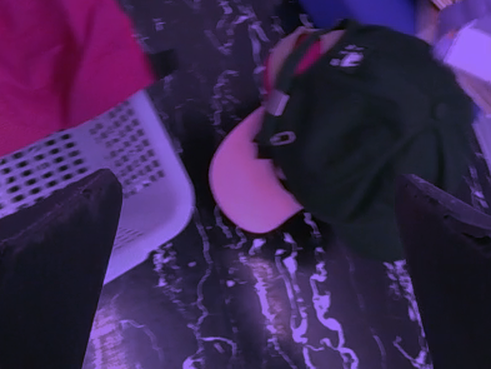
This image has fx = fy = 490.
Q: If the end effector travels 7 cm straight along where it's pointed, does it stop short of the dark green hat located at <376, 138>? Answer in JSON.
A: {"answer": true}
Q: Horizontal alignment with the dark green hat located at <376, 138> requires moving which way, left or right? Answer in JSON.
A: {"answer": "right"}
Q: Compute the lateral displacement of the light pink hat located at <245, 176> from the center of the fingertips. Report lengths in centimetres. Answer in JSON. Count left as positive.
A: {"left_cm": 2.0}
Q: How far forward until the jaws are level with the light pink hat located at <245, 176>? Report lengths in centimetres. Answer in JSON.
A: {"answer_cm": 19.9}
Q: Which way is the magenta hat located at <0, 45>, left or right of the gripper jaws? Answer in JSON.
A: {"answer": "left"}
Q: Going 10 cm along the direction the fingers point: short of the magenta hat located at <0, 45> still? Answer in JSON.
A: {"answer": true}
